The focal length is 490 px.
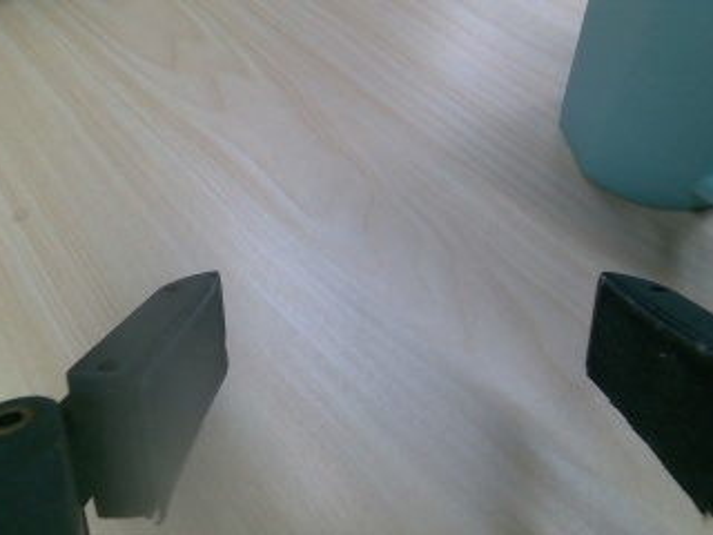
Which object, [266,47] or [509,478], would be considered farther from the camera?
[266,47]

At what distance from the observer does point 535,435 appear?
5.32 inches

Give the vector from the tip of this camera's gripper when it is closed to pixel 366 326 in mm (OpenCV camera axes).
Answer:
(-7, 12, 42)

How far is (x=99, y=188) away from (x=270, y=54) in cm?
9.9

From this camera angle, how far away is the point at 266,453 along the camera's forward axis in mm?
137

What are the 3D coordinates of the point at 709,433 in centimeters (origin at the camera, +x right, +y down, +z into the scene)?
(5.0, 2.4, 6.8)

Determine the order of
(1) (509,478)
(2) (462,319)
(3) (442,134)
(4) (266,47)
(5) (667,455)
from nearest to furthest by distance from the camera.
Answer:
(5) (667,455) → (1) (509,478) → (2) (462,319) → (3) (442,134) → (4) (266,47)

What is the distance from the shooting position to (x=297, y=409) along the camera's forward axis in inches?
5.63

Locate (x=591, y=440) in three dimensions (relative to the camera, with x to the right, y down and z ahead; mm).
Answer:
(66, 48, 134)

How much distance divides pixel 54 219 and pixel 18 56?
0.382ft

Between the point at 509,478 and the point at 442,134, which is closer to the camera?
the point at 509,478

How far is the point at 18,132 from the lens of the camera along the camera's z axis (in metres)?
0.21

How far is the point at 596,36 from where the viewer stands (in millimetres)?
149

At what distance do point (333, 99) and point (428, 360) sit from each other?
123 millimetres

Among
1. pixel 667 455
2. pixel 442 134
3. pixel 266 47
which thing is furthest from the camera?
pixel 266 47

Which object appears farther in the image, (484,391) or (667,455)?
(484,391)

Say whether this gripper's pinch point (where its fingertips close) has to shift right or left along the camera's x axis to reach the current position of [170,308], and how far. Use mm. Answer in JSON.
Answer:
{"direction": "left", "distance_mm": 42}

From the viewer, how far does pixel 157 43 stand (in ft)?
0.79

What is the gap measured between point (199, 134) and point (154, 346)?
152mm

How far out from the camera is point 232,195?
18.5 cm

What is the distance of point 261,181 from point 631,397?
0.477 ft

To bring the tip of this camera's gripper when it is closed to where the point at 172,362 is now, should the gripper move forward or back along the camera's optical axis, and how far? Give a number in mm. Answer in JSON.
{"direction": "back", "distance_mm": 38}

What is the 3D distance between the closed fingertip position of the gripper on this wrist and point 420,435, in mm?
49

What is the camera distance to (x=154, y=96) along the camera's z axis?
218 millimetres

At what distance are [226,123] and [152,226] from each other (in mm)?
56

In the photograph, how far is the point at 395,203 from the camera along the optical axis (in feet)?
0.59

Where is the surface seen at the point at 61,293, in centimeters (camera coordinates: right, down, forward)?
(-10.1, 0.9, 16.7)
